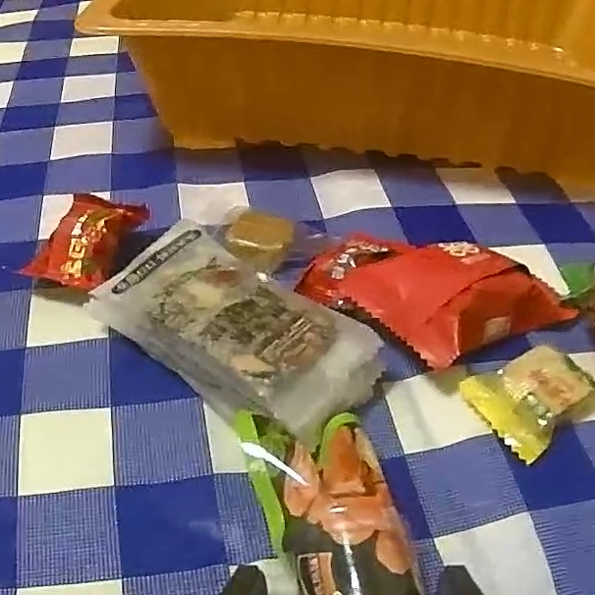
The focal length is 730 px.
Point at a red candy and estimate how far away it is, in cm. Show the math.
Position in the image: (446, 299)
Opposite edges: (435, 244), (476, 348)
Span in pixels = √((476 - 435)² + (348 - 244)²) = 112 px
Physical span ≈ 3.6 cm
Distance from the camera = focal length · physical span / span in pixels = 730 · 3.6 / 112 = 23.5 cm
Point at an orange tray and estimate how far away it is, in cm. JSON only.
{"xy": [478, 56], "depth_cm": 24.2}
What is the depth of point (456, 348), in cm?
21.3
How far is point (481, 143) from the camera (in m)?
0.295
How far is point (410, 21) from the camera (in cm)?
40.2
